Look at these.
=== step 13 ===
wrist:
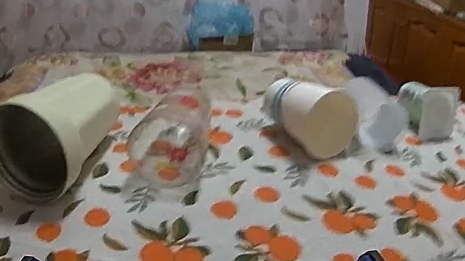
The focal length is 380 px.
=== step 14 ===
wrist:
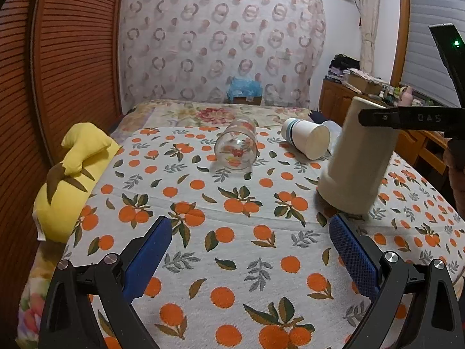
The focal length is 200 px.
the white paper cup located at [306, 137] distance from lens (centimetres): 33.9
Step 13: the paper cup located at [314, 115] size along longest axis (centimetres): 9.8
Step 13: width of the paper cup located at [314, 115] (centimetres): 6.5
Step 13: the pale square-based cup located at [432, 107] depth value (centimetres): 38.2
